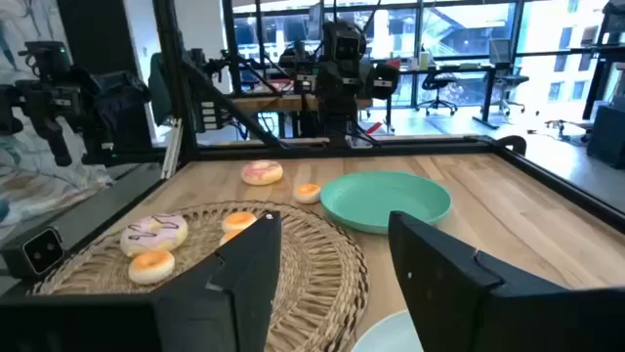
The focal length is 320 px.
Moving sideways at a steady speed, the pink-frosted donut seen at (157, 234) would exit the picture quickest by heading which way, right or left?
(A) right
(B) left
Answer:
B
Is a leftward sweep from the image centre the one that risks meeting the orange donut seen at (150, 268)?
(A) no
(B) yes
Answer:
B
